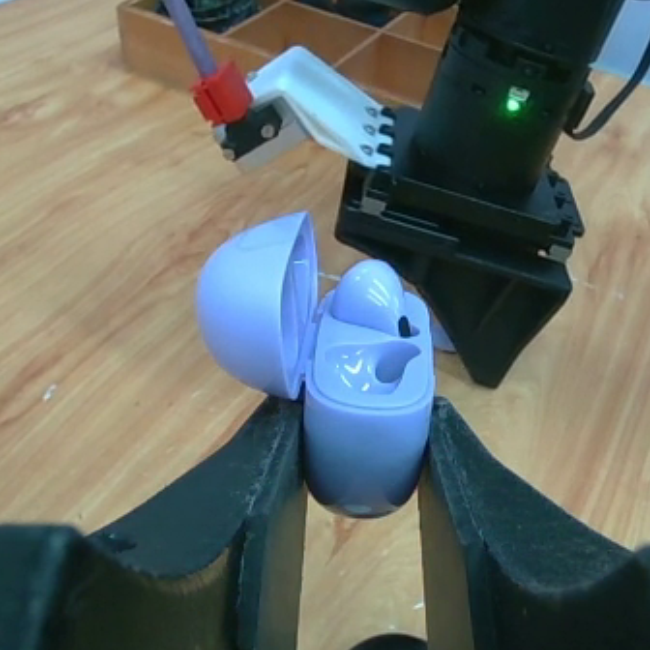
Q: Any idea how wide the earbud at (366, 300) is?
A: about 0.01m
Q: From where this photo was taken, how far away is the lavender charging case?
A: about 0.12m
